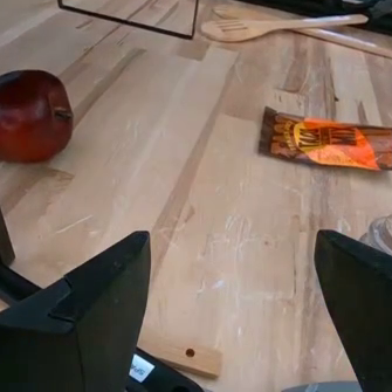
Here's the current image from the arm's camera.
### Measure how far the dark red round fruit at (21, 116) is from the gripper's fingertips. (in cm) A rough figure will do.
around 21 centimetres

